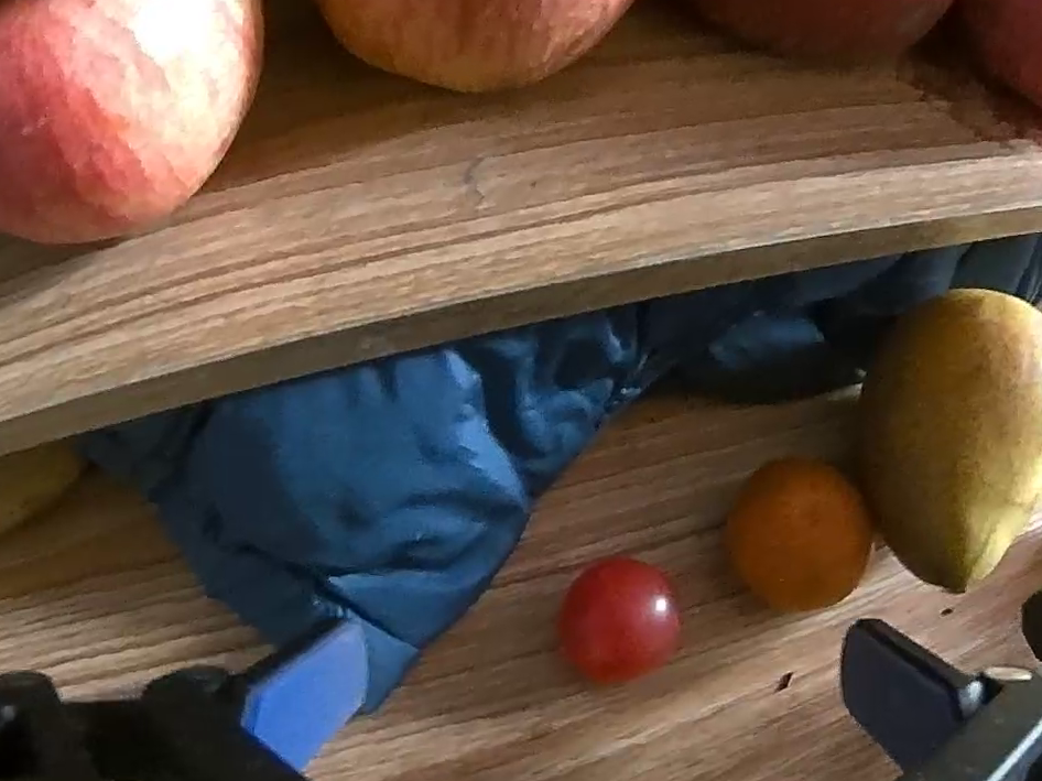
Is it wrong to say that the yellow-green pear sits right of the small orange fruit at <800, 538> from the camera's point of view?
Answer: no
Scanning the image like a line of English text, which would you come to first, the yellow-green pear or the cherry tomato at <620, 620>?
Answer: the cherry tomato
